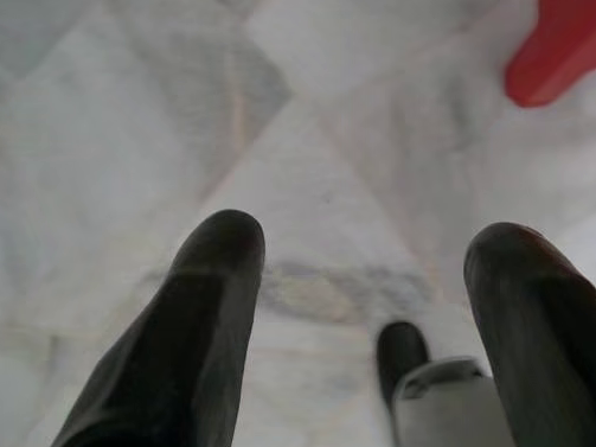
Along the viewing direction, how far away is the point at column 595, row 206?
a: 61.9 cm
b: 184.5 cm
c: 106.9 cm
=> a
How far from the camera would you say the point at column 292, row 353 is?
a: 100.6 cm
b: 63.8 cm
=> b
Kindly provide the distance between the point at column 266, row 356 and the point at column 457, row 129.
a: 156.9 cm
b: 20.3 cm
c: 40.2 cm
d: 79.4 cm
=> c
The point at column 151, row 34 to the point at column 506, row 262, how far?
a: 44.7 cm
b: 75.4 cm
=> b
